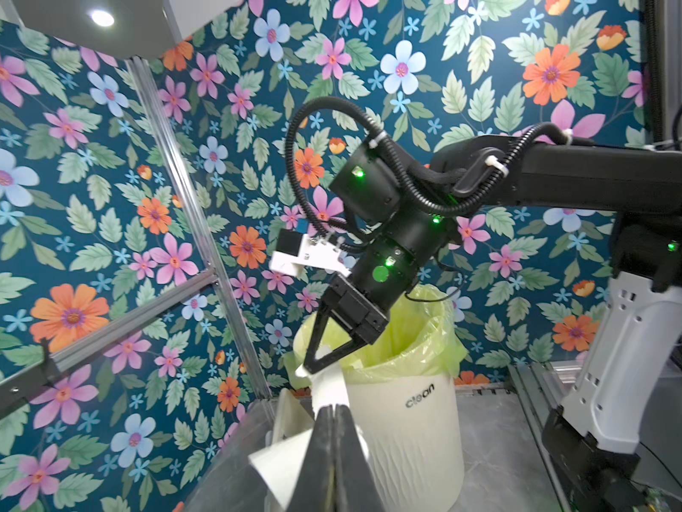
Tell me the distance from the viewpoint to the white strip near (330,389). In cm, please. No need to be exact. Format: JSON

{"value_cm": 29}

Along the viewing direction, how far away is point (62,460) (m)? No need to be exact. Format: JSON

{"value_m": 0.46}

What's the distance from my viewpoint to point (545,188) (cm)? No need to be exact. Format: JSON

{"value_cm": 26}

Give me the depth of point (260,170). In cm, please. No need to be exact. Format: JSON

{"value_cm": 73}

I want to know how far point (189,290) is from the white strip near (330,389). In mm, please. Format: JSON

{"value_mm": 579}

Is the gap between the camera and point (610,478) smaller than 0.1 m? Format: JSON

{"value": false}

